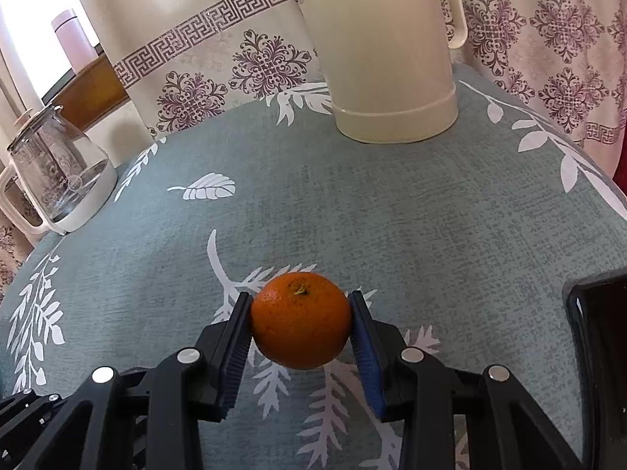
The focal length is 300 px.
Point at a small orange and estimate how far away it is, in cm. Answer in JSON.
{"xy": [301, 315], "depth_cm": 9.8}
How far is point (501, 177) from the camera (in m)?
0.16
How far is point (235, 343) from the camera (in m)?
0.09
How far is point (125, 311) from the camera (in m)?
0.20
